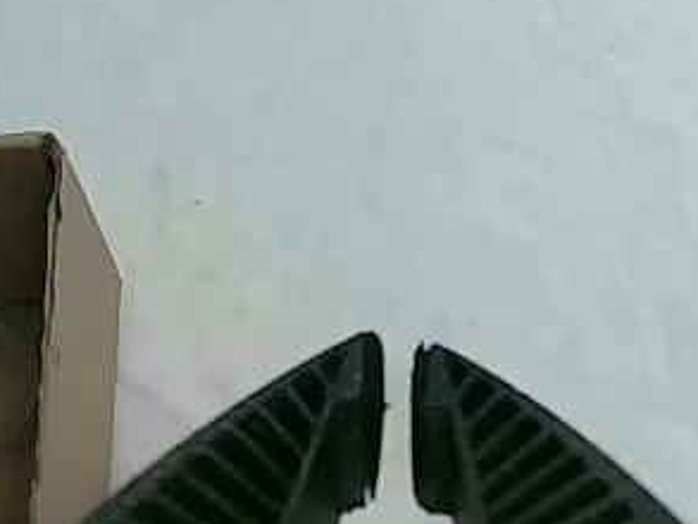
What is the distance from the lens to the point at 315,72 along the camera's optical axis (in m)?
0.324

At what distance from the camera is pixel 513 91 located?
312 mm

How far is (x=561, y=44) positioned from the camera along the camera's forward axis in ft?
1.063

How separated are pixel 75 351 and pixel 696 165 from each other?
0.170 metres

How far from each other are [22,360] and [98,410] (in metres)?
0.035

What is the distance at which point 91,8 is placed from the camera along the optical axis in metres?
0.352

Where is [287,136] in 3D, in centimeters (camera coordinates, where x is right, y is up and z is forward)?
(-1.8, 3.6, 30.8)

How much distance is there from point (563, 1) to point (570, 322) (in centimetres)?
12.6

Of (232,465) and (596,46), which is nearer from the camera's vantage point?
(232,465)

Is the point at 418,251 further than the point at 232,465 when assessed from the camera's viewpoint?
Yes

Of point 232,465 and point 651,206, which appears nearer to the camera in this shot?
point 232,465

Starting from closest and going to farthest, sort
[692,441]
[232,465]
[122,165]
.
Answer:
[232,465] → [692,441] → [122,165]

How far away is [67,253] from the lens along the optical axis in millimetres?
232

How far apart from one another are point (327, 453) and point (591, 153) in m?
0.193

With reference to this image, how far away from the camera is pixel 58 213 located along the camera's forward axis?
0.752ft

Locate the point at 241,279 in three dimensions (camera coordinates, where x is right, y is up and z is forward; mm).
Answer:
(-27, -5, 277)

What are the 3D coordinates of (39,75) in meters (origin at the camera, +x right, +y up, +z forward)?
(-0.092, 0.056, 0.333)

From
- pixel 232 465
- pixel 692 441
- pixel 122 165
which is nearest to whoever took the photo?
pixel 232 465

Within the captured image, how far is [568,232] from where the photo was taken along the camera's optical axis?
27.8 cm

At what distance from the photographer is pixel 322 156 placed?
0.302 metres

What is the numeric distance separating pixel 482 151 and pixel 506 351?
0.221 ft

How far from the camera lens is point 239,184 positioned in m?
0.298

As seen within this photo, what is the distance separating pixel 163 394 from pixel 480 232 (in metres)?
0.090
